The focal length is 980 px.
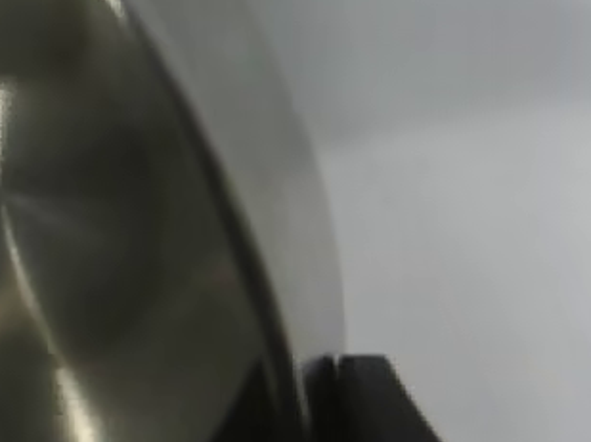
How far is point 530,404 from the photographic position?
0.261 meters

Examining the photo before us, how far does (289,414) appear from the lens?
0.102 metres

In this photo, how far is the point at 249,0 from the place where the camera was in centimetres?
27.0

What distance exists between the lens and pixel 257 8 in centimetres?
27.0

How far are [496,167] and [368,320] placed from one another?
0.056 metres

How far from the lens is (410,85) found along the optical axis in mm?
258

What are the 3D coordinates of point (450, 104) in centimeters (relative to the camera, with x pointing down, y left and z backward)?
(-3.1, -4.1, -25.5)

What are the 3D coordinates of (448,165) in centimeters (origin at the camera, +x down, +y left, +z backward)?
(-1.5, -4.0, -25.8)

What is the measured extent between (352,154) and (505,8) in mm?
56

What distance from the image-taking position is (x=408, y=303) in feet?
0.879

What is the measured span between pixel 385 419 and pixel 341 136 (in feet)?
0.565

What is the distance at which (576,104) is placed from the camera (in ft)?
0.801

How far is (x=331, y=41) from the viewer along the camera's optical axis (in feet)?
0.865

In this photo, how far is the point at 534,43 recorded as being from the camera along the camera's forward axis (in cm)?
24.5

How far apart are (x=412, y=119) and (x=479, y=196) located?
27 mm

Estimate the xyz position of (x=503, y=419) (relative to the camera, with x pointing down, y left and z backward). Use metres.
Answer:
(0.053, -0.055, -0.264)
